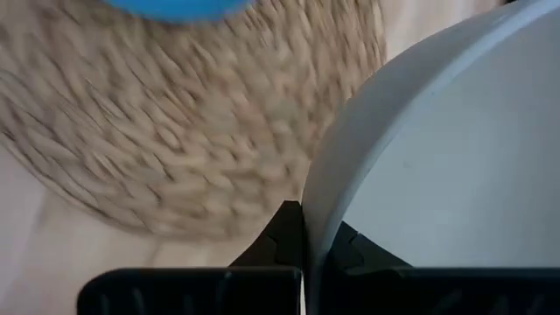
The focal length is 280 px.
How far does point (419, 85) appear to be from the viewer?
68 mm

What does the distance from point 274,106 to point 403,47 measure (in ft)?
0.686

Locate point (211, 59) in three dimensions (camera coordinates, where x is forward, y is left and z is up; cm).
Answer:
(24.0, 5.7, 8.5)

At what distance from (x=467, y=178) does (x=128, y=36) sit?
0.237 metres

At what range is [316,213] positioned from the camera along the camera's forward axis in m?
0.082

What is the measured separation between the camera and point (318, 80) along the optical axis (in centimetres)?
29.6

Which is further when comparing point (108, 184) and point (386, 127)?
point (108, 184)

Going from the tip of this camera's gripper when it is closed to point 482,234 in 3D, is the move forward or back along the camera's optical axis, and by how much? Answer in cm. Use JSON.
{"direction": "forward", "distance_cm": 2.9}

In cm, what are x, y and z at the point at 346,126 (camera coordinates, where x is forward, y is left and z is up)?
(9.0, -2.2, 1.0)

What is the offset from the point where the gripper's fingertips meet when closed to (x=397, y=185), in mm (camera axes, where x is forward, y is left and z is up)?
(13, -41, 8)

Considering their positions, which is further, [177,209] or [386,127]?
[177,209]

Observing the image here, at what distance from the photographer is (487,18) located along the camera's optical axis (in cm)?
7.4

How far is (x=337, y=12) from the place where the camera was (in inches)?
11.62

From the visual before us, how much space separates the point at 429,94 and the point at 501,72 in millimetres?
63

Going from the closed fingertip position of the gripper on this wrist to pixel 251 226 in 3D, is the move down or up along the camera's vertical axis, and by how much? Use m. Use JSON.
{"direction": "down", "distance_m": 0.048}

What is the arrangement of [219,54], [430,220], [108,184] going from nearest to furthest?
1. [430,220]
2. [108,184]
3. [219,54]

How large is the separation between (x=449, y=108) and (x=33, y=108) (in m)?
0.244

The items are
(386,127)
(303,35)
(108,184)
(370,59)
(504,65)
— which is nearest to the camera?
(386,127)

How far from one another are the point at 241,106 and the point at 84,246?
17.1cm

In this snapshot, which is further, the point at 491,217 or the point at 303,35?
the point at 303,35

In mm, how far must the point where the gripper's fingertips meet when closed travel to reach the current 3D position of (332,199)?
35

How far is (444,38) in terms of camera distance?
0.079m

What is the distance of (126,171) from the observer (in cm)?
22.1

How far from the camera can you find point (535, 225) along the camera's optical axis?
136mm

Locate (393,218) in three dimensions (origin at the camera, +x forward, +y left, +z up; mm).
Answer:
(125, -51, -26)

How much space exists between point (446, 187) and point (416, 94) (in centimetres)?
8.2

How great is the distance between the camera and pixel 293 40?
27.5cm
